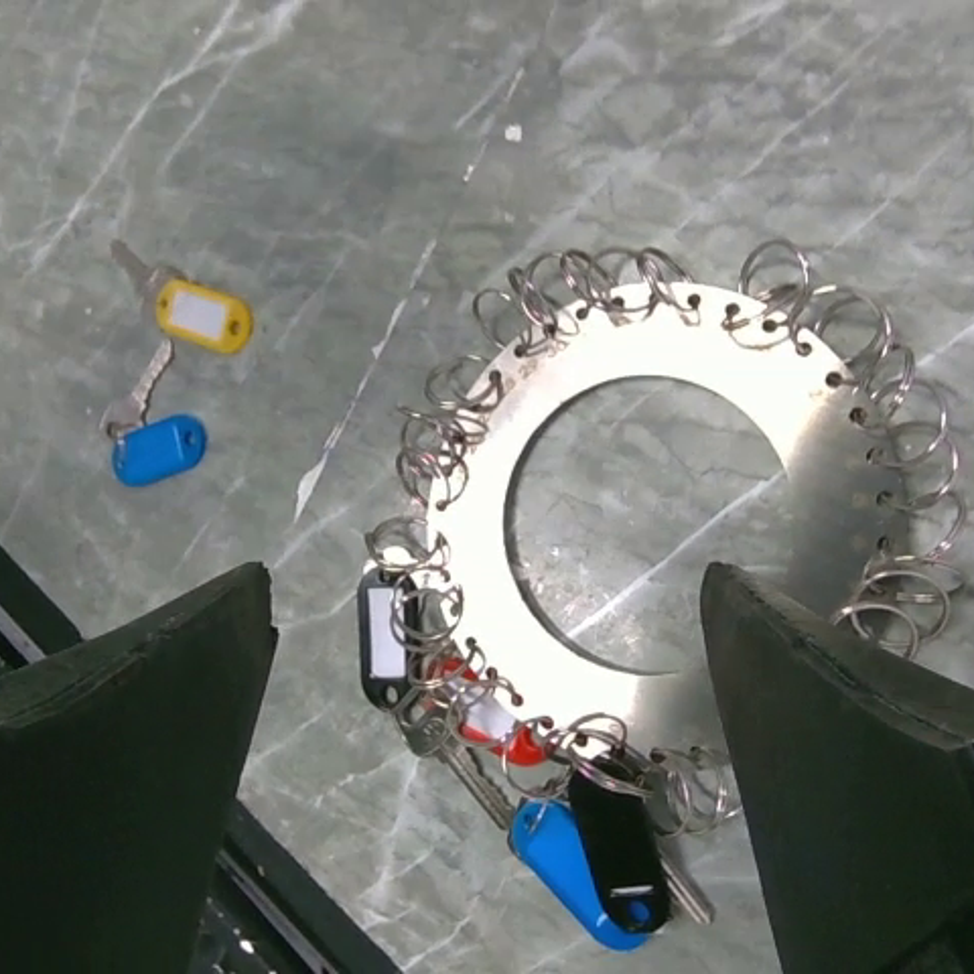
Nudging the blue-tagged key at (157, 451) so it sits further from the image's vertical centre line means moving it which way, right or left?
Left.
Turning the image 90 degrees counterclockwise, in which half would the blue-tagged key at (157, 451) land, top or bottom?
Bottom.
